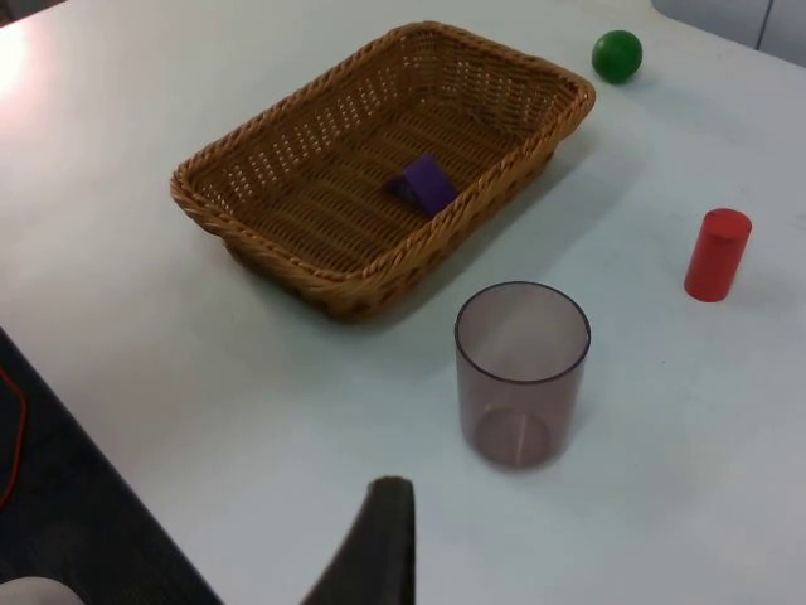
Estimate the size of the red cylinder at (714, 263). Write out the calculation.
Actual span ≈ 6.4 cm
Opposite edges: (702, 300), (732, 209)
Span in the image = √((732 - 702)² + (300 - 209)²) = 96 px
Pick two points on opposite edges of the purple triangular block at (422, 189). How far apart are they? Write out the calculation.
Actual span ≈ 3.6 cm
Opposite edges: (407, 203), (443, 172)
Span in the image = √((443 - 407)² + (203 - 172)²) = 48 px
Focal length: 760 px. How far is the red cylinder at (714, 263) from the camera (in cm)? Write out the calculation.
Distance = focal length × actual span / span in the image = 760 × 6.4 / 96 = 50.7 cm
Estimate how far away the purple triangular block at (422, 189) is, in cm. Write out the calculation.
Distance = focal length × actual span / span in the image = 760 × 3.6 / 48 = 57.0 cm
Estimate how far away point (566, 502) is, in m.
0.427
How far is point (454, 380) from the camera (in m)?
0.488
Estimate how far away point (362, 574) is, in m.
0.085
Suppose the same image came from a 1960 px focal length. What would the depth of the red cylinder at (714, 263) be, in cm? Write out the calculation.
Distance = focal length × actual span / span in the image = 1960 × 6.4 / 96 = 130.7 cm
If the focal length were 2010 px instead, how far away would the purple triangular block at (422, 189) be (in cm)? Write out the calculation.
Distance = focal length × actual span / span in the image = 2010 × 3.6 / 48 = 150.8 cm
